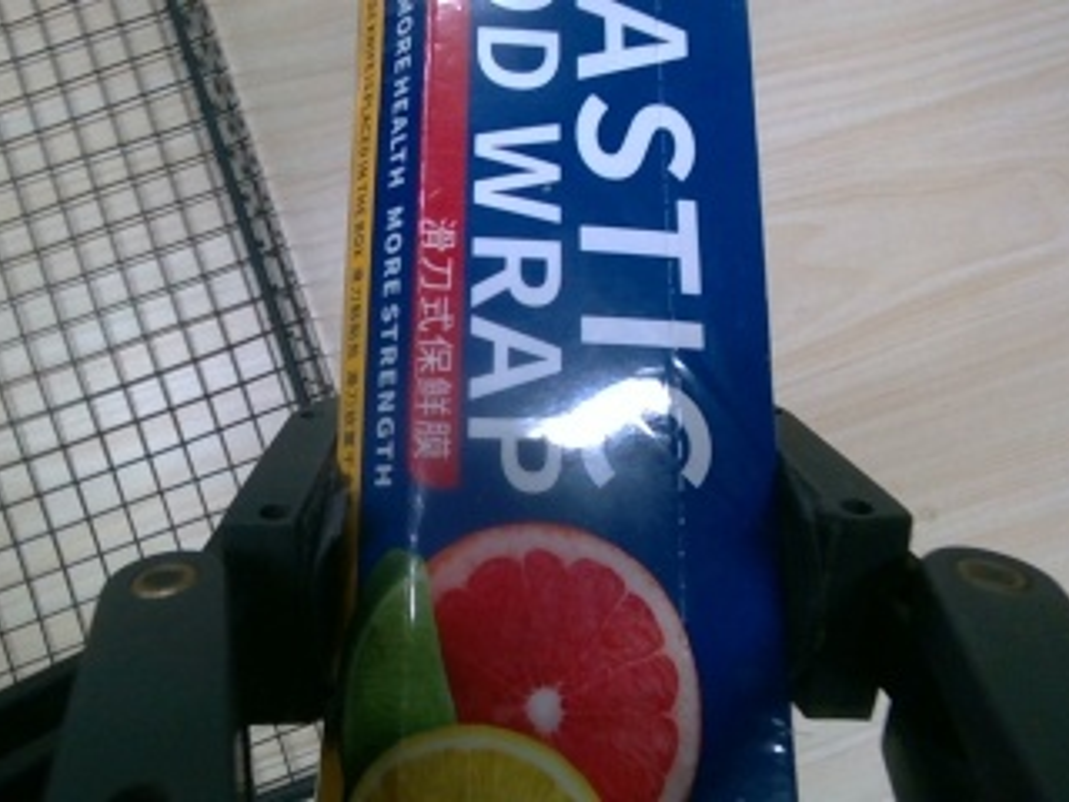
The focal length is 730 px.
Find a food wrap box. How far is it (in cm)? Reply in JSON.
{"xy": [566, 659], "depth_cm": 7.5}
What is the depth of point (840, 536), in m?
0.072
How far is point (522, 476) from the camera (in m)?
0.079
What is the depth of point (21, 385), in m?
0.245
